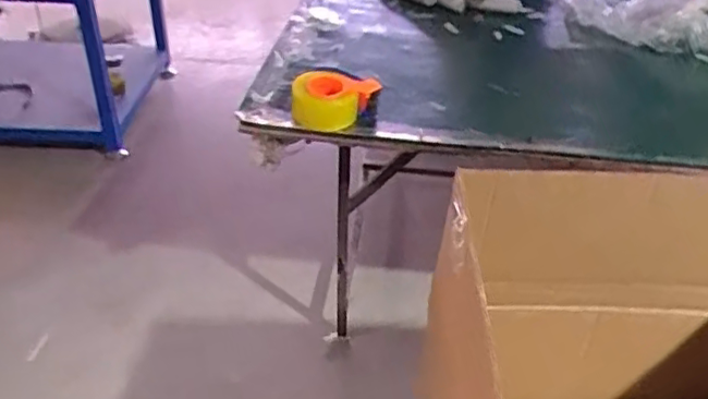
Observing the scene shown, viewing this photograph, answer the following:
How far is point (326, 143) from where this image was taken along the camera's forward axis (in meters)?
1.374

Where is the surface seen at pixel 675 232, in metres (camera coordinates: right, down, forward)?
(0.512, 0.053, 1.058)

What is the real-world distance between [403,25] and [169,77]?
127.4cm

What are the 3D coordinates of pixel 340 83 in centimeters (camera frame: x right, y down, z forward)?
(-2.8, -23.7, 135.8)

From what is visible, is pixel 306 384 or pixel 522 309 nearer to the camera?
pixel 522 309

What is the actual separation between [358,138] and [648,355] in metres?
0.673

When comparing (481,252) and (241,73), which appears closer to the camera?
(481,252)

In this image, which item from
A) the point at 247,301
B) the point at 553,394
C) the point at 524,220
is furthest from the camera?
the point at 247,301

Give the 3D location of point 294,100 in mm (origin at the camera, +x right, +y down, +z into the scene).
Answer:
(-117, -195, 1312)

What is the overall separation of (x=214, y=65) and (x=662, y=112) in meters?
1.523

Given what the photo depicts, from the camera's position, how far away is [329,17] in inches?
62.43

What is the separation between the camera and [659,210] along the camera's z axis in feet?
3.409

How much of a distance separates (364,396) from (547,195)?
0.818 meters

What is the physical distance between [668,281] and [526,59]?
71.5 cm

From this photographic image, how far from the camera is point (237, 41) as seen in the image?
7.617 ft

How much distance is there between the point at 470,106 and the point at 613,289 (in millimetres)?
693

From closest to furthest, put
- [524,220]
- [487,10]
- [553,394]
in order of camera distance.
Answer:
[524,220] → [553,394] → [487,10]

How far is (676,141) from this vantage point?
5.727 feet

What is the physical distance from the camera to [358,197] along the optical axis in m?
1.436

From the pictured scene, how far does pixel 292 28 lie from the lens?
1.646 m

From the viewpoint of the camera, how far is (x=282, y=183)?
5.482ft

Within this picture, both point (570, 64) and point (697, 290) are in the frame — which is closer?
point (697, 290)

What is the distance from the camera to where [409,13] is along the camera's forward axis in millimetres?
1624
